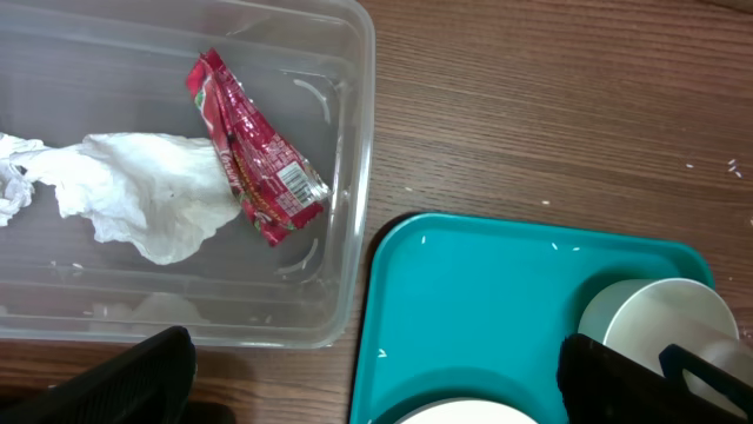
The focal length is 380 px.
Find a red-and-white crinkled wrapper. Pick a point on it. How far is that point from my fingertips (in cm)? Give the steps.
Where the fingertips would meet: at (373, 348), depth ≈ 9.5 cm
Red-and-white crinkled wrapper: at (280, 190), depth ≈ 27.9 cm
Ahead = object depth - fingertip depth = 27.9 - 9.5 = 18.4 cm
Right of the fingertips ≈ -7.0 cm
Down from the fingertips ≈ -5.0 cm
Distance = √(ahead² + right² + down²) = √(18.4² + (-7.0)² + (-5.0)²) = 20.3 cm
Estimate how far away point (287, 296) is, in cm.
30.1
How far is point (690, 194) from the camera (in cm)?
34.3
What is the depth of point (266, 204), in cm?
27.4
